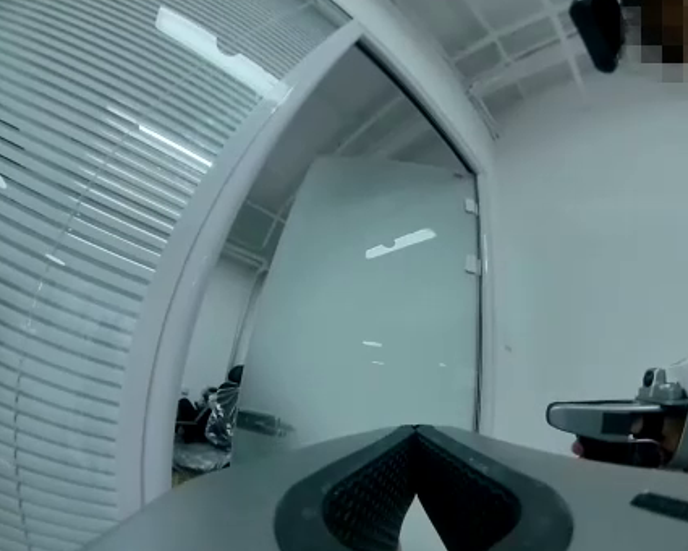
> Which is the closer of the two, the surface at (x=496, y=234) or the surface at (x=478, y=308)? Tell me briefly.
Looks like the surface at (x=478, y=308).
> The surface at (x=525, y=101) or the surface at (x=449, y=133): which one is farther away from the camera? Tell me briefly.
The more distant is the surface at (x=525, y=101).
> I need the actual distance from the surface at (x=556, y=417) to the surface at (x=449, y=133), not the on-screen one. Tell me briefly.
I get 135.5 cm.
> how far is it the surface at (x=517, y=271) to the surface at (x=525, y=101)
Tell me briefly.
Roughly 167.4 cm in a straight line.
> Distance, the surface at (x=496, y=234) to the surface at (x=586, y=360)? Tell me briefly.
Roughly 78.5 cm in a straight line.
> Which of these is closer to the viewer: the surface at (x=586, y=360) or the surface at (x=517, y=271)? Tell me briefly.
It looks like the surface at (x=586, y=360) is nearer.
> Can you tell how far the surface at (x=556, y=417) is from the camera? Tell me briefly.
About 14.2 cm from the camera.
